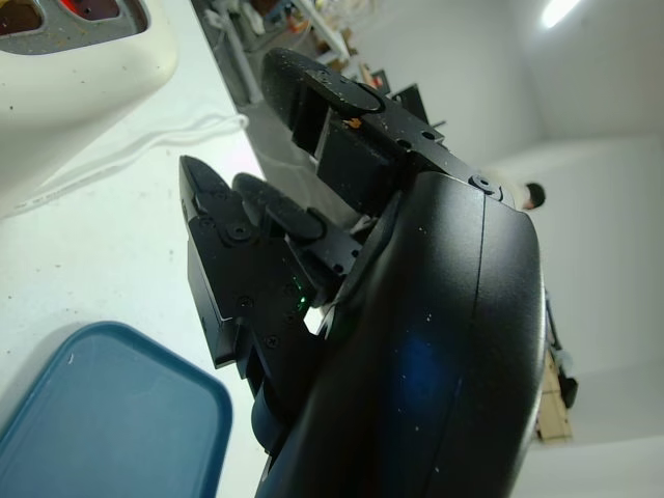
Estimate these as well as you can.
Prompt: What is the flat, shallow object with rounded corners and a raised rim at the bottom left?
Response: A tray

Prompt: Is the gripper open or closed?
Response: Open

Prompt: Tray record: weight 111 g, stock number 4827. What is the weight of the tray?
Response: 111 g

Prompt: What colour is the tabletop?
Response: White

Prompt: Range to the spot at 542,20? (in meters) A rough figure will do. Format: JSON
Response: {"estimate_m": 3.1}

